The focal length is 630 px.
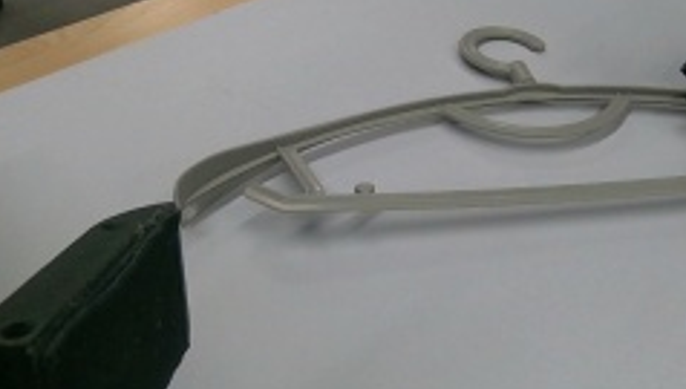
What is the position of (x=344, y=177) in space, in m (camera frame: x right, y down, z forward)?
(0.001, -0.009, 0.347)

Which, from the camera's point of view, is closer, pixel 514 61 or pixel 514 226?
pixel 514 226

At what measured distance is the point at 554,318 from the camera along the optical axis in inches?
10.84

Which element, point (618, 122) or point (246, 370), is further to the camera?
point (618, 122)

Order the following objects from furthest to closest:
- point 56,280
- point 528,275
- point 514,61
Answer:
point 514,61, point 528,275, point 56,280

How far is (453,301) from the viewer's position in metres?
0.284

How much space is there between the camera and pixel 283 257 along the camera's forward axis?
307mm

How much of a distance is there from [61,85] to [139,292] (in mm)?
381

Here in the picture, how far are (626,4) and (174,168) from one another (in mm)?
370

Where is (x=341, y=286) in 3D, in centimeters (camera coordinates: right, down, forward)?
(0.0, 4.3, 29.3)

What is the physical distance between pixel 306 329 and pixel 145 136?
171 mm

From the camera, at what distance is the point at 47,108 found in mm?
400

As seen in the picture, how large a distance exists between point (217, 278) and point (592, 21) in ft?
1.131

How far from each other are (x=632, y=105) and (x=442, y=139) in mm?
128

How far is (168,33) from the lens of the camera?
46.1 cm

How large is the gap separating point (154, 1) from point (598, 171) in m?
0.380

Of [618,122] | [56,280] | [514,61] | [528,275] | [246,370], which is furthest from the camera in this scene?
[514,61]

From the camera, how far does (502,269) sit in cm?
29.6

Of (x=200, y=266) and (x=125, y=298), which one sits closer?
(x=125, y=298)

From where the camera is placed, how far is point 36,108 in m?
0.400

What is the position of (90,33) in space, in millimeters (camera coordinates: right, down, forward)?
(-195, -125, 495)

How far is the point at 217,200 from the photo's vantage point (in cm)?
33.7

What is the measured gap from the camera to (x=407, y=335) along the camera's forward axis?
0.892 feet
